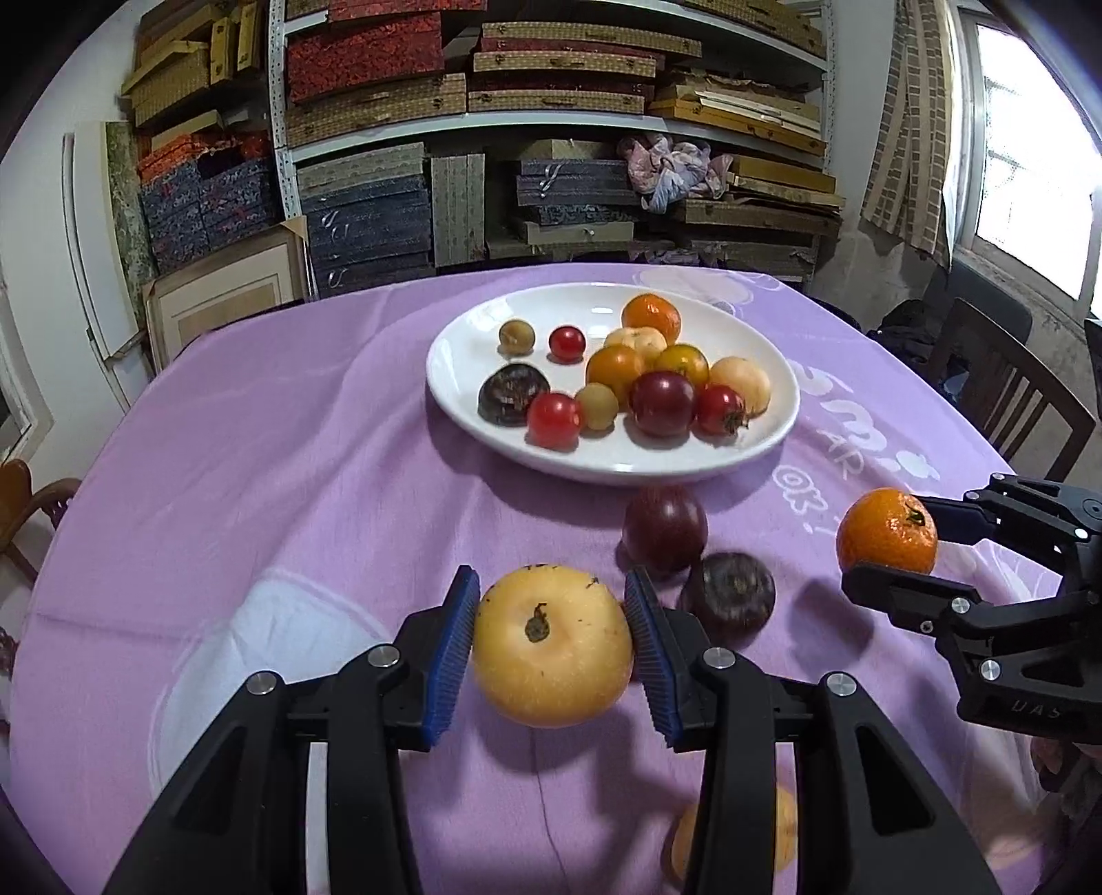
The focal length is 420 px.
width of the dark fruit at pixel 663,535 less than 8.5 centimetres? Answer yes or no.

yes

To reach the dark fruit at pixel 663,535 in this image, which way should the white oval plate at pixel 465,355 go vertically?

down

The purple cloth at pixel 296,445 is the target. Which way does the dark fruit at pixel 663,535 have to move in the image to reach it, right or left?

left

